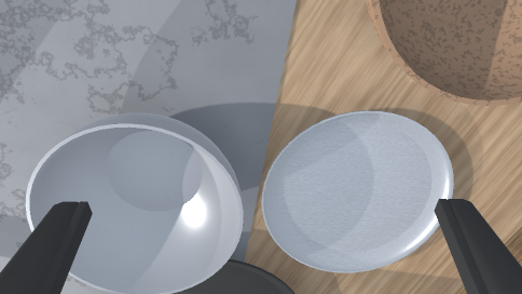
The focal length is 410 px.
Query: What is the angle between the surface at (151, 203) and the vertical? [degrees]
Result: 90
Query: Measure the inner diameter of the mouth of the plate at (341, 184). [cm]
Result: 18.3
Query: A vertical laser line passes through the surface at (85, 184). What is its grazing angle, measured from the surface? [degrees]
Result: 44
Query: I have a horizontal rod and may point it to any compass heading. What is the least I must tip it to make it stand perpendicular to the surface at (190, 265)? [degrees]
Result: 14
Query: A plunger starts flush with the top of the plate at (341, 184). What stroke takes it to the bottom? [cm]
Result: 1.2
